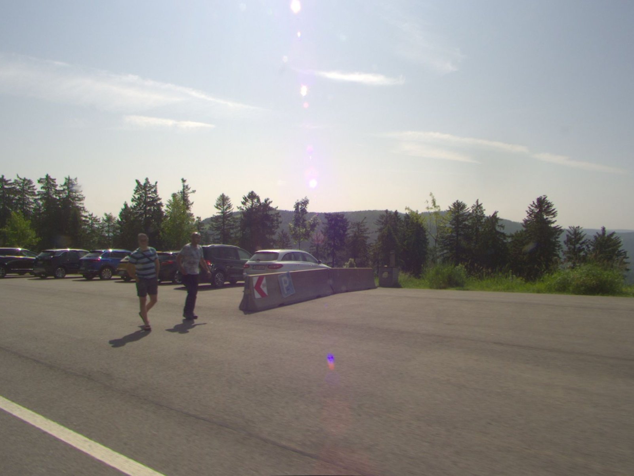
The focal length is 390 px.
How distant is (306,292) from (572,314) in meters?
6.52

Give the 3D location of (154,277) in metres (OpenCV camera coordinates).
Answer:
(-3.10, 0.72, 7.43)

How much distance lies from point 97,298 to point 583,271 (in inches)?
645

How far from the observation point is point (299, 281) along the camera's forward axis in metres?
11.1

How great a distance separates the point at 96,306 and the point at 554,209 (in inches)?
3341

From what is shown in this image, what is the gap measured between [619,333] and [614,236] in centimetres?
8576

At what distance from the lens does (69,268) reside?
2174cm

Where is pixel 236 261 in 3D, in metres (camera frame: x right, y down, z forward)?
(-3.30, 0.95, 15.93)

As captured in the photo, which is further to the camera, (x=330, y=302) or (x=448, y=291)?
(x=448, y=291)

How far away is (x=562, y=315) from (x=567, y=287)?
6.76 m

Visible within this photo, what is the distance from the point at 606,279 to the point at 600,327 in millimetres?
8006

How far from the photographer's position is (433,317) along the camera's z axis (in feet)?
27.4

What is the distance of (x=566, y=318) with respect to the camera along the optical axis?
26.8 feet

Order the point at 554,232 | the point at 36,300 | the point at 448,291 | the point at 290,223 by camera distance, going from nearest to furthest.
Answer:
the point at 36,300, the point at 448,291, the point at 290,223, the point at 554,232

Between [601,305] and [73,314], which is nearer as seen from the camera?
[73,314]

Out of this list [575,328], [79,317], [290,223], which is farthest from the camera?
[290,223]

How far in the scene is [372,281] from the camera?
16.0 meters

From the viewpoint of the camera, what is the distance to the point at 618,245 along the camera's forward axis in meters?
75.1

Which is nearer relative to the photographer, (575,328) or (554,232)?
(575,328)

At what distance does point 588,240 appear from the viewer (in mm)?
74213

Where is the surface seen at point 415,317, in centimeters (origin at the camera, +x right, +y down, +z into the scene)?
(212, 164, 829)

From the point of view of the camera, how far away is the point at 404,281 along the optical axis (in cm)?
1750

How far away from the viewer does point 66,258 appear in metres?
21.5
